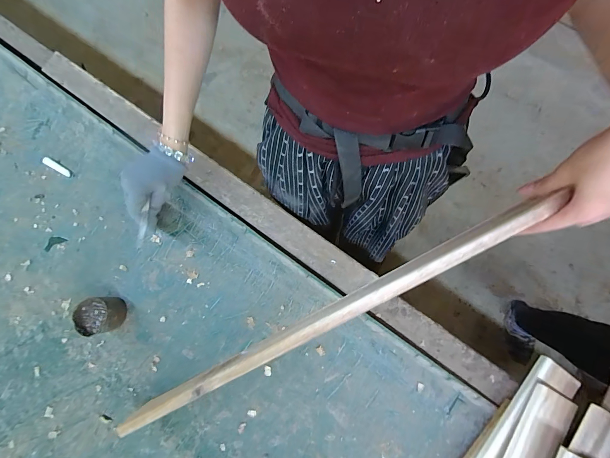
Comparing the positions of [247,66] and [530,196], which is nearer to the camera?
[530,196]

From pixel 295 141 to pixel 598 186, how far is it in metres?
0.287

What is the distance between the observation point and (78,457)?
1.485ft

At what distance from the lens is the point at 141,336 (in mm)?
482

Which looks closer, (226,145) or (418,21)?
(418,21)

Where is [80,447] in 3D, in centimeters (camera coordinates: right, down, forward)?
(-32.9, 32.2, 45.6)

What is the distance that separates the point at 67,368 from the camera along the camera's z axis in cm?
47.5

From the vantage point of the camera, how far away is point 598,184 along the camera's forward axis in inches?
9.63

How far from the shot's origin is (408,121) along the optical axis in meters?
0.308

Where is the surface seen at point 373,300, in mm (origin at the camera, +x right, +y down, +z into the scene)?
(71, 74, 324)

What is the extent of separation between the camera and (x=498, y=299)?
3.952 ft

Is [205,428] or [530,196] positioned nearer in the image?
[530,196]

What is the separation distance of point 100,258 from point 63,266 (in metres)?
0.062

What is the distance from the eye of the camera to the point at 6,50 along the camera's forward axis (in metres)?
0.573

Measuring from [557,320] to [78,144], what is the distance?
4.203 ft

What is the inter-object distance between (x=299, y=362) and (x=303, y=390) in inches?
1.53

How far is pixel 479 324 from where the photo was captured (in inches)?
46.65

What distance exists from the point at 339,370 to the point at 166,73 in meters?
0.476

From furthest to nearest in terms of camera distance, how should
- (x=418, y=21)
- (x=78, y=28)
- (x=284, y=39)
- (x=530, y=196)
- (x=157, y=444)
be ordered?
(x=78, y=28) → (x=157, y=444) → (x=530, y=196) → (x=284, y=39) → (x=418, y=21)

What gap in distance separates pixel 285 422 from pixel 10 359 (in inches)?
17.10

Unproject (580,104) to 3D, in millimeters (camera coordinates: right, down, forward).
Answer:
(1121, -506, 1262)

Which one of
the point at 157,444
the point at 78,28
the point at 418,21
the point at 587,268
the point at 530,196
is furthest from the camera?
the point at 78,28

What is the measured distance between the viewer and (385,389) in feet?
1.517
